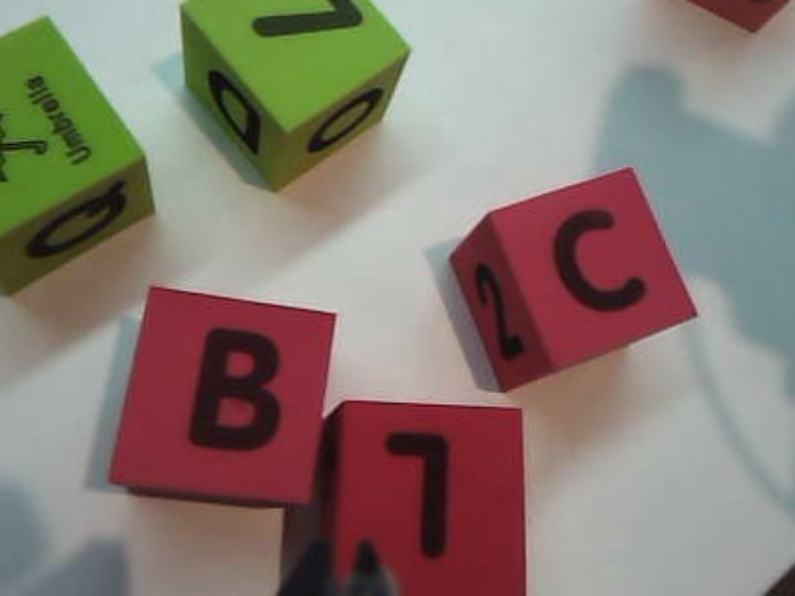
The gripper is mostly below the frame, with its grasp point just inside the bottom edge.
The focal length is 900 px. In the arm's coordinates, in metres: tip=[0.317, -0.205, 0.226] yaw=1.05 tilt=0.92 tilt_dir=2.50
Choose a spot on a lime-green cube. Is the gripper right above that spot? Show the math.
Lime-green cube: at (18, 148)
Spot straight below the gripper: (290, 590)
Error right in the picture ~ -0.083 m
Error up in the picture ~ 0.108 m
Picture right, in the arm's axes = (cos(yaw), sin(yaw)) = (cos(1.05), sin(1.05)) = (0.498, 0.867)
Picture up, in the arm's axes = (-sin(yaw), cos(yaw)) = (-0.867, 0.498)
Move = error right * picture right + error up * picture up = -0.083 * (0.498, 0.867) + 0.108 * (-0.867, 0.498) = (-0.135, -0.018) m
Target = tip + move = (0.317, -0.205) + (-0.135, -0.018) = (0.182, -0.223) m
Distance to move = sqrt((-0.135)**2 + (-0.018)**2) = 0.136 m
Lined up (within 0.02 m)? 0.136 >= 0.02, so no
